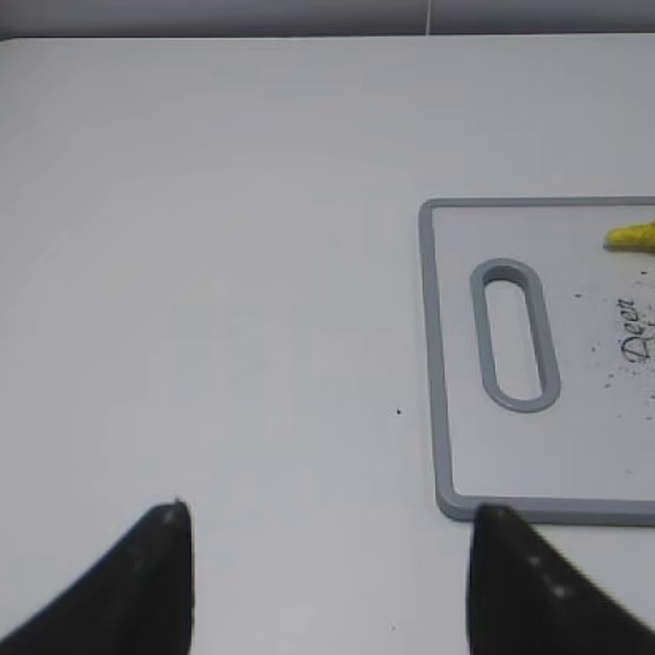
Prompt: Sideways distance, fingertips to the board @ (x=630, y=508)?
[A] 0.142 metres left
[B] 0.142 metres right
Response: [B]

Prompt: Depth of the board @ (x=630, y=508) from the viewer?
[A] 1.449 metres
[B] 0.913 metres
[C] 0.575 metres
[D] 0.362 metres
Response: [D]

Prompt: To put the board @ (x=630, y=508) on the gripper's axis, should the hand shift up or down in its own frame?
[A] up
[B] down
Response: [B]

